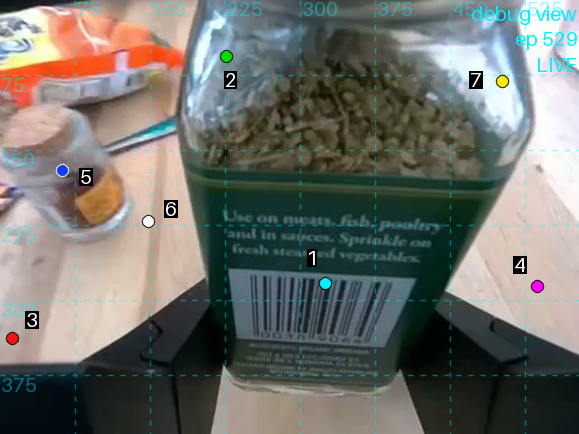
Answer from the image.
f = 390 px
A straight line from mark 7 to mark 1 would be 4 centimeters long.
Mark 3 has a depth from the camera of 15 centimeters.
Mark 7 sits 5 centimeters from the camera.
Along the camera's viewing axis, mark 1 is 7 centimeters out.
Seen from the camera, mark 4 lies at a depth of 16 centimeters.
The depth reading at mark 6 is 19 centimeters.
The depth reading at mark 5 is 16 centimeters.
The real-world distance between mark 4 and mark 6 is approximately 17 centimeters.
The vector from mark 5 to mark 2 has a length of 14 centimeters.
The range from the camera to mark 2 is 5 centimeters.
